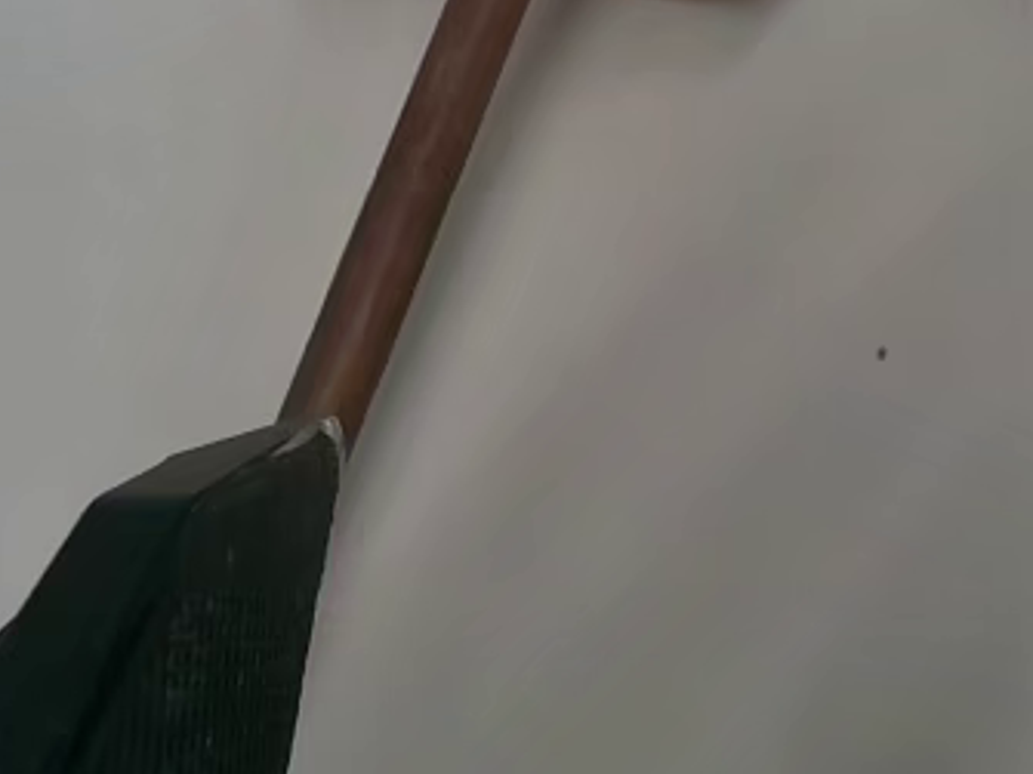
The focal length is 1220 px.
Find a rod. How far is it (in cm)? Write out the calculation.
Position in the image: (427, 155)
Edges: (400, 116), (474, 146)
Apparent span = √((474 - 400)² + (146 - 116)²) = 80 px
Actual span ≈ 1.2 cm
Distance from the camera = focal length × actual span / apparent span = 1220 × 1.2 / 80 = 18.3 cm
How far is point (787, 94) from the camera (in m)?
0.223
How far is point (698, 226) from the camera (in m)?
0.216
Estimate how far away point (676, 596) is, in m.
0.193
